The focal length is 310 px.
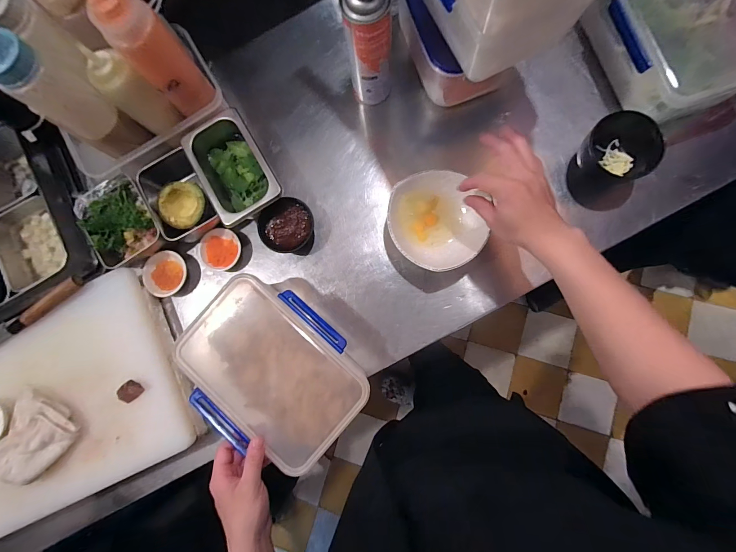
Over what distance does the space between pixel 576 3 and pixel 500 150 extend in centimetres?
16.1

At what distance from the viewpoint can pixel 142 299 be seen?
0.510 meters

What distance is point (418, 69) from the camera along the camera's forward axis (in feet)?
1.721

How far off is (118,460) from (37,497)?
4.69 inches

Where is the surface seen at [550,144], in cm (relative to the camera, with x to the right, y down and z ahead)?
(29.8, -21.4, 50.7)

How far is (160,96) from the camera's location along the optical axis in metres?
0.458

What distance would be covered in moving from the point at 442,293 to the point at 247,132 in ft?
1.315

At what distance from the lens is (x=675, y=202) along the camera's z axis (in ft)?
1.603

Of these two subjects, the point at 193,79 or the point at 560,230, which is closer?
the point at 560,230

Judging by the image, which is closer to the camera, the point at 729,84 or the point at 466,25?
the point at 466,25

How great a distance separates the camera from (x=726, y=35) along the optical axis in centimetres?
42.2

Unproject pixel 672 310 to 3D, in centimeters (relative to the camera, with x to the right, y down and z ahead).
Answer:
(123.0, 14.1, 125.6)

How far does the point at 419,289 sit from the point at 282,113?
0.402 metres

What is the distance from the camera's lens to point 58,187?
0.555m

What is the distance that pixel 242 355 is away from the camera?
489 mm

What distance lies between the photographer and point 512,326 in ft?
4.336

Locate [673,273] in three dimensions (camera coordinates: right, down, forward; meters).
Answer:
(1.244, -0.010, 1.269)

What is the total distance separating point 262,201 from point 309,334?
213 millimetres

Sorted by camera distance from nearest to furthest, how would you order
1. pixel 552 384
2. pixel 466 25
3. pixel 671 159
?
pixel 466 25 < pixel 671 159 < pixel 552 384

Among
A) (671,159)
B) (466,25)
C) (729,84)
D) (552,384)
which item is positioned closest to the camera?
(466,25)

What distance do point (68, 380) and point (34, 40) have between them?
453 millimetres

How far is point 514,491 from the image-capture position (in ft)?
0.904

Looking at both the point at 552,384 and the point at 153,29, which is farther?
the point at 552,384
